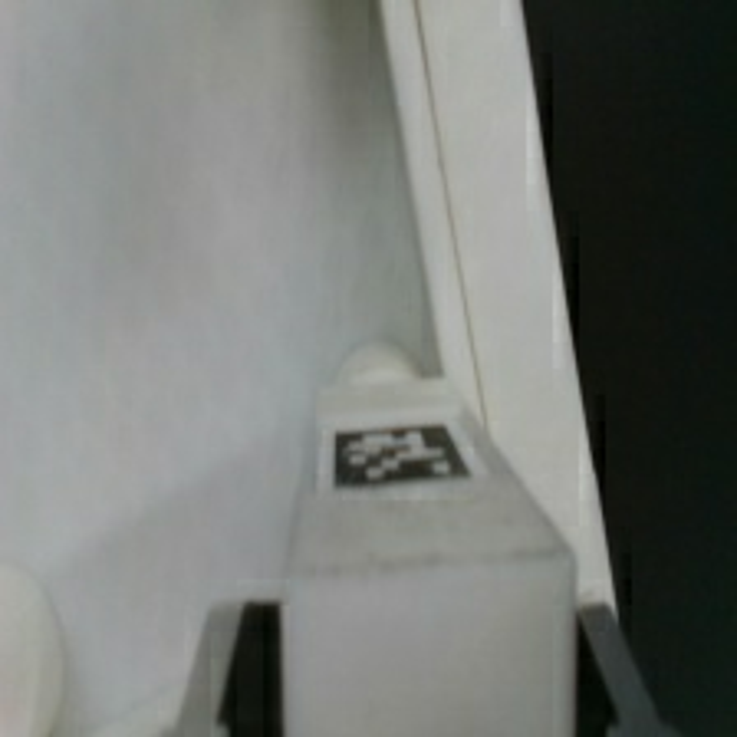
[INFO] sensor-to-point at x=18, y=225 distance: 14.2 cm
[INFO] camera range to the point at x=679, y=505: 14.5 cm
[INFO] camera range to the point at x=597, y=386: 14.3 cm
[INFO] camera depth of the point at x=149, y=643: 15.2 cm
[INFO] the point at x=327, y=235 z-depth: 14.0 cm
[INFO] depth to the point at x=301, y=129: 13.8 cm
[INFO] the point at x=597, y=386 / the point at x=149, y=643 distance: 13.3 cm
